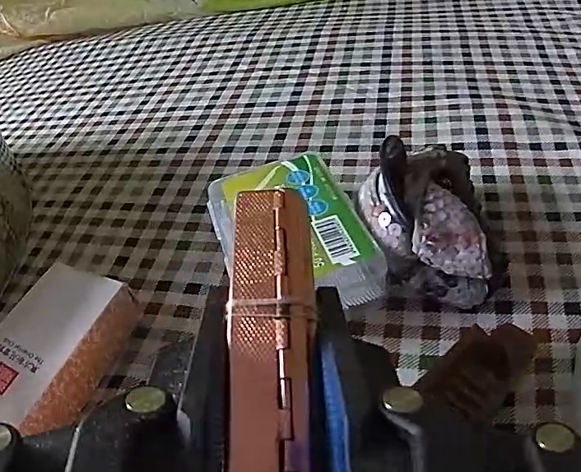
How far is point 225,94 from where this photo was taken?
0.33 metres

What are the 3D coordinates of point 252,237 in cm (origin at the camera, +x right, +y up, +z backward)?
(-0.9, 0.0, -11.9)

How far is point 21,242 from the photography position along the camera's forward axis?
0.789ft

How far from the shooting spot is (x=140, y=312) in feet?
0.62

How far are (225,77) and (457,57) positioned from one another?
0.537 ft

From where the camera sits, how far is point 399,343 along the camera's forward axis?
6.81 inches

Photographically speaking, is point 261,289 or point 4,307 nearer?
point 261,289

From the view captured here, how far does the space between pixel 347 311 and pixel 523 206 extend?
9.3 cm

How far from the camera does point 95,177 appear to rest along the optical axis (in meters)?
0.28

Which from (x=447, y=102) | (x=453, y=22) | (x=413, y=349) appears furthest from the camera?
(x=453, y=22)

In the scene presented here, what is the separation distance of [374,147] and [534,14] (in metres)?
0.22

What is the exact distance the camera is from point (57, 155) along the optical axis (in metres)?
0.31

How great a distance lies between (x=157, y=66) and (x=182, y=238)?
215mm

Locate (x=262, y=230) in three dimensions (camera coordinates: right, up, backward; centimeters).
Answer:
(-0.6, 0.1, -12.0)

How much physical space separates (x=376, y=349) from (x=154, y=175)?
20.1 centimetres

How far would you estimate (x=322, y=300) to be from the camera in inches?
4.61

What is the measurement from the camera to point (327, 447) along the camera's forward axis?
0.09 metres

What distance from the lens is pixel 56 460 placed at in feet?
0.24

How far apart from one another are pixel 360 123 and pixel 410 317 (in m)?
0.13

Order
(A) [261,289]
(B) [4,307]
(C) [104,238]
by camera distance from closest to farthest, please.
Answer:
(A) [261,289]
(B) [4,307]
(C) [104,238]

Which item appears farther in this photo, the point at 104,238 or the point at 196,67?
the point at 196,67

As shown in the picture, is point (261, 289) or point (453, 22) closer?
point (261, 289)

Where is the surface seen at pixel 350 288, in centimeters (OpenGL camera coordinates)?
(2.0, -1.8, -17.1)
